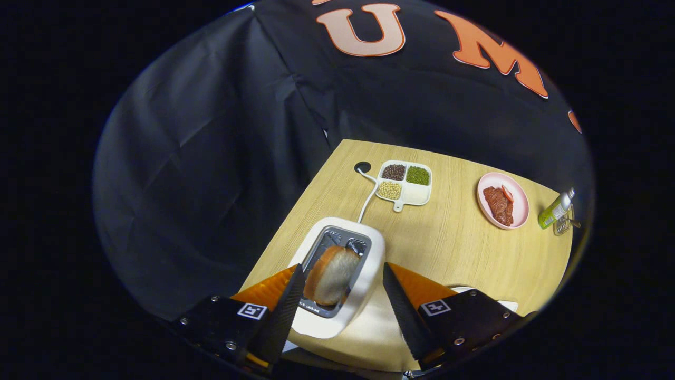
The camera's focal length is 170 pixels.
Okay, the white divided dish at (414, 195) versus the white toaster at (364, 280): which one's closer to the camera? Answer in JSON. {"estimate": "white toaster"}
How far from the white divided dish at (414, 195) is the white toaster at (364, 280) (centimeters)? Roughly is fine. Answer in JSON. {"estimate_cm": 31}
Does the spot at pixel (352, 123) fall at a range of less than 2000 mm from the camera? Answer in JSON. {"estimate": true}
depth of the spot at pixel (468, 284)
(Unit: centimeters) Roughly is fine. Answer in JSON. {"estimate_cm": 26}
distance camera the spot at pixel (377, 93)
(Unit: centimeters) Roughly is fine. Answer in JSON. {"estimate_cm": 56}
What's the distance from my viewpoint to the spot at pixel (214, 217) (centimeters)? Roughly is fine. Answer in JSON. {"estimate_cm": 58}
